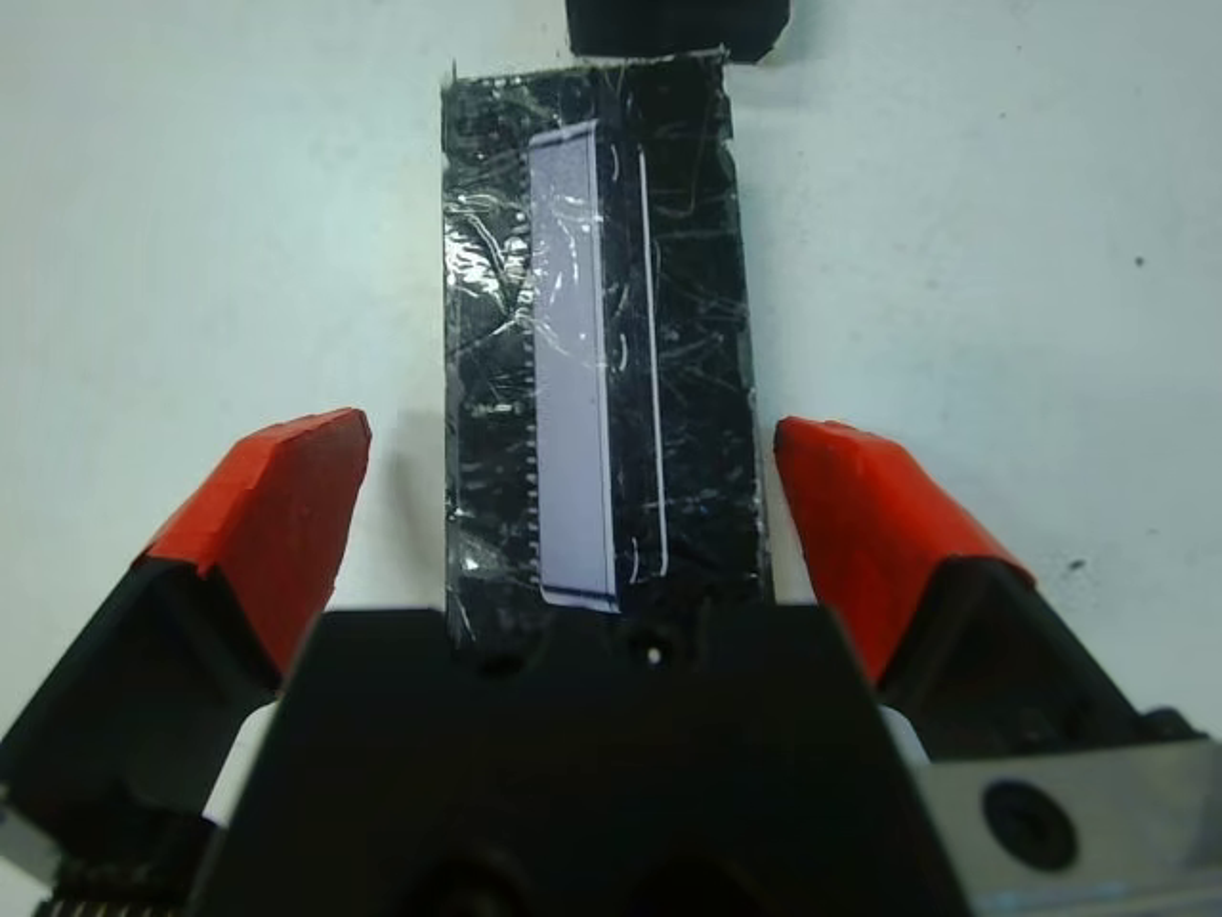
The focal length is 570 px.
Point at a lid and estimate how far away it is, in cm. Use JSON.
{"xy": [594, 346], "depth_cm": 10.2}
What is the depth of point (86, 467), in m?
0.153
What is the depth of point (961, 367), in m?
0.120
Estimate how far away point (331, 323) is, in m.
0.146
